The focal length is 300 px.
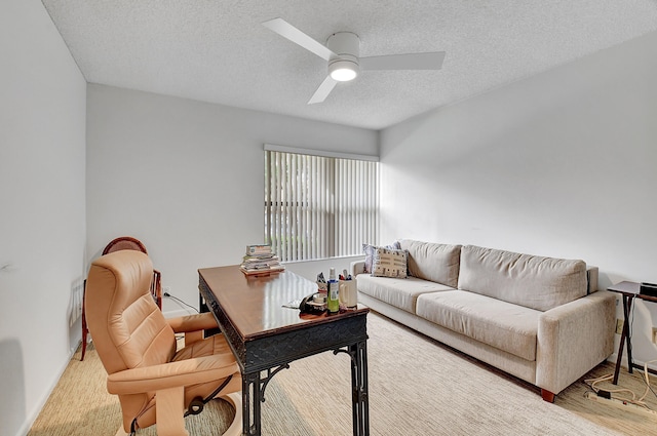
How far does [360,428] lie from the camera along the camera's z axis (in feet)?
4.92

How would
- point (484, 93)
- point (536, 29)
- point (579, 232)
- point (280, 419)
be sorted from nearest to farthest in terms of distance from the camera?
point (280, 419) → point (536, 29) → point (579, 232) → point (484, 93)

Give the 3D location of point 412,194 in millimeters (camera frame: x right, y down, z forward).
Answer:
(1255, -354, 4473)

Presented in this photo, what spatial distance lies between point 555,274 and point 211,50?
11.2 feet

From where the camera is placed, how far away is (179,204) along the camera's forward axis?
3.58m

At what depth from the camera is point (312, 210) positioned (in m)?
4.45

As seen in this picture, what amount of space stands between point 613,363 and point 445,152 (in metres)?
2.68

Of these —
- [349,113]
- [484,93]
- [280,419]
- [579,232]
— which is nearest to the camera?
[280,419]

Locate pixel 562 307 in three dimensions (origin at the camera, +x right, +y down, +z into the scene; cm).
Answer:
(170, 65, 217)

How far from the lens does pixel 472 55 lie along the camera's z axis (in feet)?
8.51

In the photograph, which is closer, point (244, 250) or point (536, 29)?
point (536, 29)

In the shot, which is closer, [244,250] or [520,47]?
[520,47]

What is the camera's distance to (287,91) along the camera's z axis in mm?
3359

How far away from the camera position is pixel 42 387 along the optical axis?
1.97 metres

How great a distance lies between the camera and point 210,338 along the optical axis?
6.20 ft

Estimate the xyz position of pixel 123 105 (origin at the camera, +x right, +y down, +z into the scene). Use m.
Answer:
(-2.25, -1.24, 3.27)

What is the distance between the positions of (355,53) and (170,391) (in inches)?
91.6

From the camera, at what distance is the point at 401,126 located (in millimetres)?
4605

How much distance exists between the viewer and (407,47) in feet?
7.95

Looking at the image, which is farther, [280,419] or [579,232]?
[579,232]

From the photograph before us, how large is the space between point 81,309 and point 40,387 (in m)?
1.00

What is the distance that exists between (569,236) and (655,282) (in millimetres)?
643

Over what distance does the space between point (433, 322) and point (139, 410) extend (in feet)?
7.86
